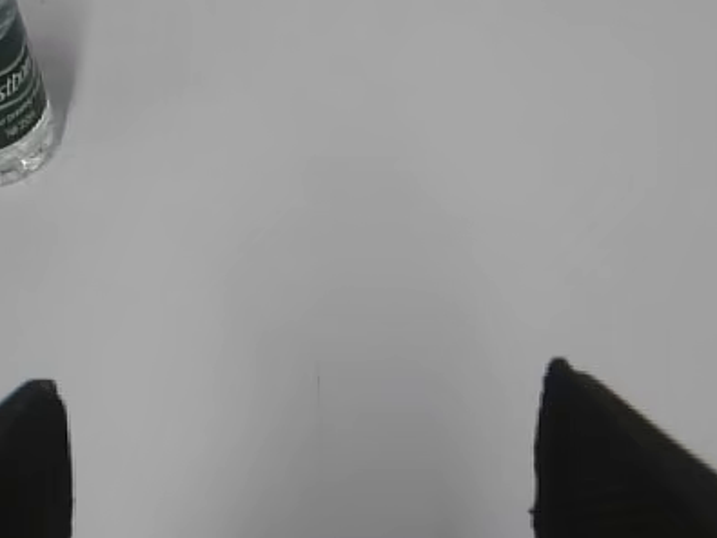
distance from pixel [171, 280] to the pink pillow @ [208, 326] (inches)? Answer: Not in this picture.
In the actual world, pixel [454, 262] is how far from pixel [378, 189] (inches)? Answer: 2.0
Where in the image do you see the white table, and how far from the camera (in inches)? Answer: [418, 113], 17.7 inches
